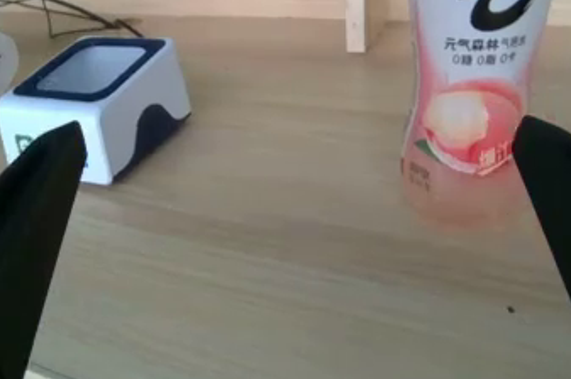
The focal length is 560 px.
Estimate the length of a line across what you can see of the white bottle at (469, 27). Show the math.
Real size ≈ 5.6 cm
Opposite edges: (414, 27), (543, 29)
Size in the image = √((543 - 414)² + (29 - 27)²) = 129 px
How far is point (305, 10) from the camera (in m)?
0.664
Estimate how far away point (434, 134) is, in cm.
27.9
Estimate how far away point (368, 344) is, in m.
0.249
